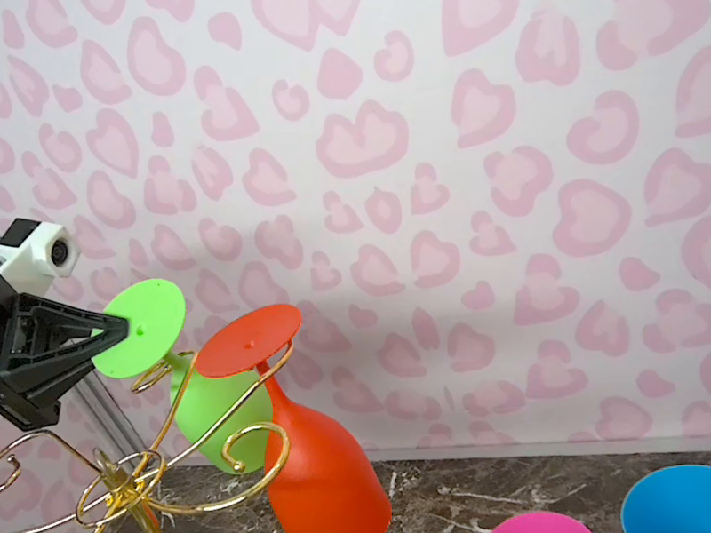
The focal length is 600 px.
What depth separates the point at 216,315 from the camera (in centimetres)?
80.5

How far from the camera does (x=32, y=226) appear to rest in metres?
0.469

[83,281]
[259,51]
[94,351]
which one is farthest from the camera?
[83,281]

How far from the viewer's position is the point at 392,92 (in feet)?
1.928

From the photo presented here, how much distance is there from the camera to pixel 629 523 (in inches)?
14.62

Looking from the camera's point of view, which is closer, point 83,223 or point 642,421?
point 642,421

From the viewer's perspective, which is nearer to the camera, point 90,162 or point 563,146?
point 563,146

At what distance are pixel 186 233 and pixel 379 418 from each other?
33.6 cm

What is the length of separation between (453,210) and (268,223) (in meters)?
0.220

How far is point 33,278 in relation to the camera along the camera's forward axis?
457 mm

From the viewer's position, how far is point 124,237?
0.797 m

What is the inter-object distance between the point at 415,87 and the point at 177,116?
0.275 m

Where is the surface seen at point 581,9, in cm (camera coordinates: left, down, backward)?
(-17.8, -18.5, -50.2)

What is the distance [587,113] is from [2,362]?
19.23 inches

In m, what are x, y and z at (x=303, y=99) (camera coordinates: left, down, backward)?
(0.052, -0.152, -0.624)

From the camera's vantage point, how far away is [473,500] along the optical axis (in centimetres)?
64.4

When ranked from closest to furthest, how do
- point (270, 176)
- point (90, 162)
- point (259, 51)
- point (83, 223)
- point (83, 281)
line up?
1. point (259, 51)
2. point (270, 176)
3. point (90, 162)
4. point (83, 223)
5. point (83, 281)

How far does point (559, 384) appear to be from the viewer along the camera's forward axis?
25.94 inches

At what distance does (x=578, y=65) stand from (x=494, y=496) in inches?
16.20

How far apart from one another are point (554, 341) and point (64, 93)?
0.618 meters

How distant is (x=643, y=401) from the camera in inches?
24.81

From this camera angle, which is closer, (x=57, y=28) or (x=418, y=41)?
(x=418, y=41)

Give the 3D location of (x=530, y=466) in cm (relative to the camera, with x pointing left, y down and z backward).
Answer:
(-19.9, 21.5, -65.6)
